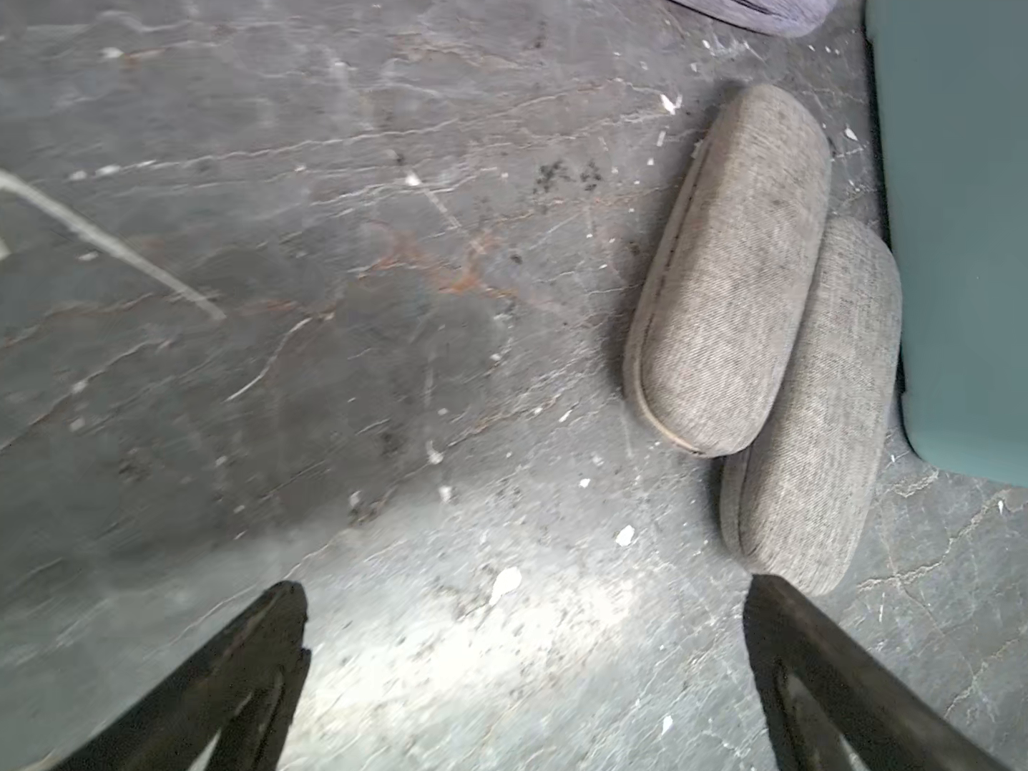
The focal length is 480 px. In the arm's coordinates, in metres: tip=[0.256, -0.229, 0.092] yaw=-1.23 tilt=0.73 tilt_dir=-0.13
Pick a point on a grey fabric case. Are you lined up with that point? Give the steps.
Grey fabric case: pixel (719, 313)
Going straight down, the gripper lands at: (443, 536)
Error right in the picture ≈ 0.092 m
Error up in the picture ≈ 0.074 m
Picture right, in the arm's axes = (cos(yaw), sin(yaw)) = (cos(-1.23), sin(-1.23)) = (0.334, -0.942)
Picture up, in the arm's axes = (-sin(yaw), cos(yaw)) = (0.942, 0.334)
Move = error right * picture right + error up * picture up = 0.092 * (0.334, -0.942) + 0.074 * (0.942, 0.334) = (0.100, -0.062) m
Goal = tip + move = (0.256, -0.229) + (0.100, -0.062) = (0.356, -0.291) m
Distance to move = sqrt(0.100^2 + (-0.062)^2) = 0.118 m
Lined up (within 0.02 m)? 0.118 >= 0.02, so no
